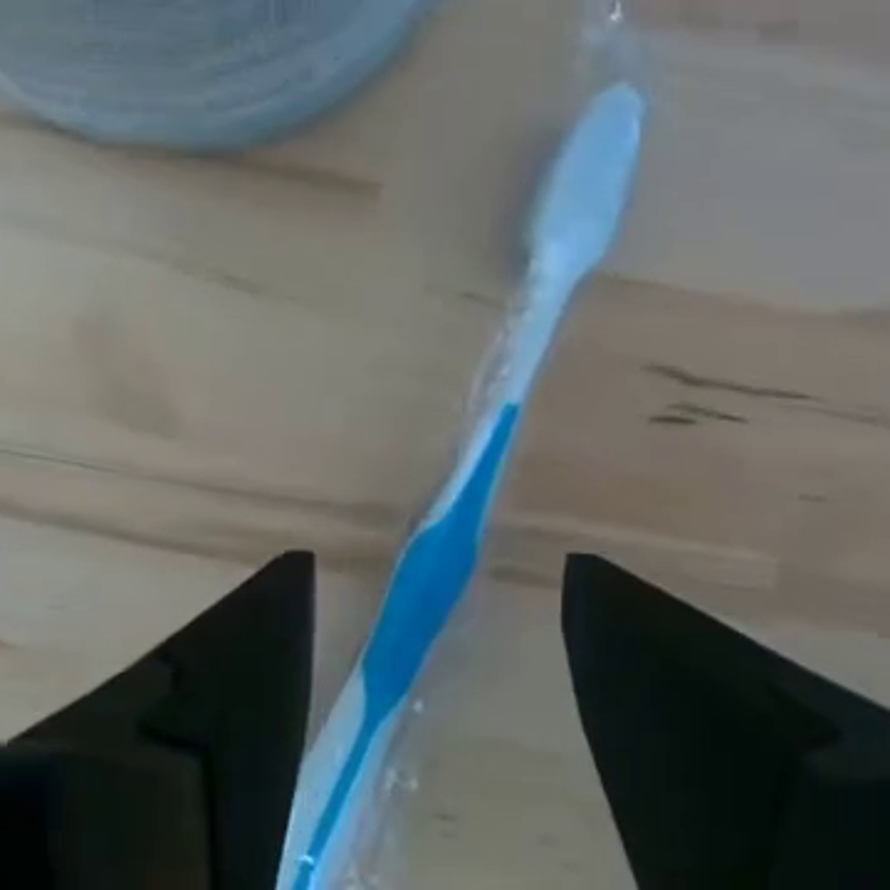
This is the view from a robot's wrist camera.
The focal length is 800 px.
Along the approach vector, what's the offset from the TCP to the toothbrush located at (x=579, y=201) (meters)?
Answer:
0.048 meters.
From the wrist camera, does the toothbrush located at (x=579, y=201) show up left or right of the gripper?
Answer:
It's right for the toothbrush located at (x=579, y=201).
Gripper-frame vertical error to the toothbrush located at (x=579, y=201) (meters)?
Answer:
Move 0.047 meters up.
